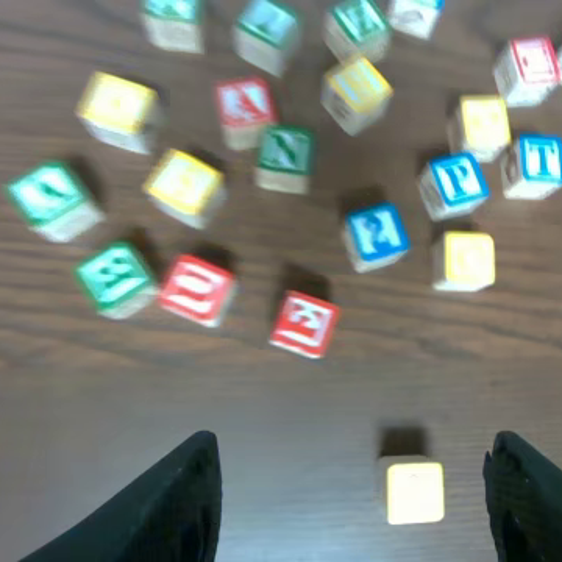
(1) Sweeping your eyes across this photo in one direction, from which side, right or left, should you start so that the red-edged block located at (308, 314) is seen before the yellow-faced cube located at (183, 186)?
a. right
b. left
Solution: a
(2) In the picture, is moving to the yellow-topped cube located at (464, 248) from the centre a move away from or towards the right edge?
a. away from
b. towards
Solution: b
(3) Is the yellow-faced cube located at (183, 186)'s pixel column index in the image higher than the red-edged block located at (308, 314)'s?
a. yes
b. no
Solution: b
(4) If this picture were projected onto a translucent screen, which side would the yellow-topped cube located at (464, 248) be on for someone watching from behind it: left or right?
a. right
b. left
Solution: b
